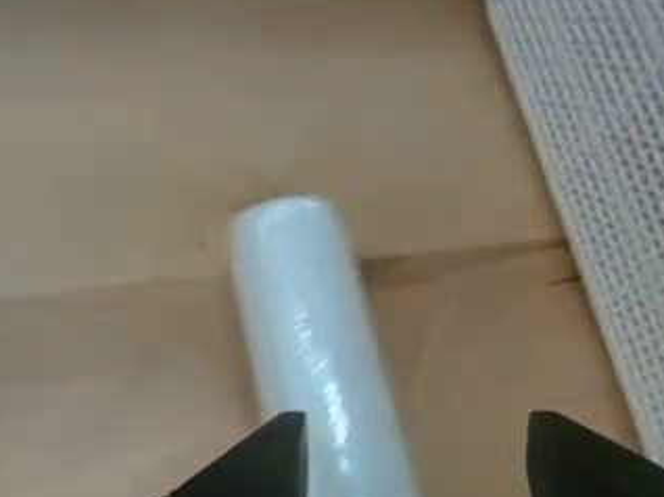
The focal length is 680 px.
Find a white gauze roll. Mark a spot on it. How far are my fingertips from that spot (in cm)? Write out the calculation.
Where the fingertips would meet: pixel (428, 442), depth ≈ 11.0 cm
White gauze roll: pixel (316, 360), depth ≈ 13.8 cm
Forward = object depth - fingertip depth = 13.8 - 11.0 = 2.8 cm
Right of the fingertips ≈ -2.0 cm
Down from the fingertips ≈ -1.2 cm
Straight-line distance = √(forward² + right² + down²) = √(2.8² + (-2.0)² + (-1.2)²) = 3.6 cm
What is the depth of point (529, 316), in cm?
18.9
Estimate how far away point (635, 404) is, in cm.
16.4
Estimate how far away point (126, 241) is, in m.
0.150
